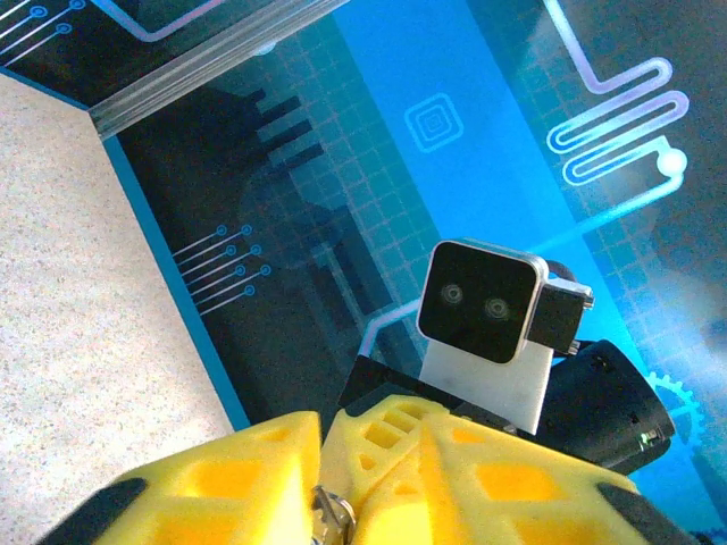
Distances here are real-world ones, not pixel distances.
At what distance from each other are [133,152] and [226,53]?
0.230 m

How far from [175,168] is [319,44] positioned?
0.313 m

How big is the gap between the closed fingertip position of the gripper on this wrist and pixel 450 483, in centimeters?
2.9

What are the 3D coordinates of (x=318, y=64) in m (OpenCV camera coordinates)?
(-0.072, -0.333, 0.706)

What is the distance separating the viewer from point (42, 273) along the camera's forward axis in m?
0.459

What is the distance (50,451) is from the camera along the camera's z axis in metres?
0.379

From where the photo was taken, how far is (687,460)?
2.127 ft

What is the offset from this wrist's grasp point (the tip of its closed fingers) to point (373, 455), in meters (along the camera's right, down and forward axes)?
(0.001, 0.014, 0.023)

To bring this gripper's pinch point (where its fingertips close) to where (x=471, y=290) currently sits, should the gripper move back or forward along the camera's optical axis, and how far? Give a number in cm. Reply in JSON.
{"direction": "forward", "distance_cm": 7.6}

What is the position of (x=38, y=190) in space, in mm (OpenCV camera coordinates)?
(-378, -95, 508)

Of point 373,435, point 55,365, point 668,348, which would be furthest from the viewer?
point 668,348

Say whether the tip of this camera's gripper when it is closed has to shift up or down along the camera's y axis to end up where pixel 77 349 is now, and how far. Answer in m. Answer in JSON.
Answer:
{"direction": "down", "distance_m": 0.047}

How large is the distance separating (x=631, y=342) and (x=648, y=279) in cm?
9.6

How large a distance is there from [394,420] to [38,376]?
1.336 ft

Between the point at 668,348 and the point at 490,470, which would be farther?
the point at 668,348

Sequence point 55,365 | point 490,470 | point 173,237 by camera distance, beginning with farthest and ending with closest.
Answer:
point 173,237 → point 55,365 → point 490,470

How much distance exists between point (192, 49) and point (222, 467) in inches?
30.39

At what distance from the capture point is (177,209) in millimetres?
739

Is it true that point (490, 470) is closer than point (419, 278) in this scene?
Yes

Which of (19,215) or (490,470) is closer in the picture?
(490,470)

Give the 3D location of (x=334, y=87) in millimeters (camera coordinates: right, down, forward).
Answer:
(-46, -294, 705)

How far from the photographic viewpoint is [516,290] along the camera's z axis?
0.530 feet

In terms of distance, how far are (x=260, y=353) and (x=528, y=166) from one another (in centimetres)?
51.6

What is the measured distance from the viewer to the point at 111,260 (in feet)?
1.881

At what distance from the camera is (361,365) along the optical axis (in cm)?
18.7

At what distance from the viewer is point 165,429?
1.714 ft

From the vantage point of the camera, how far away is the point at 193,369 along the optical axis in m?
0.636
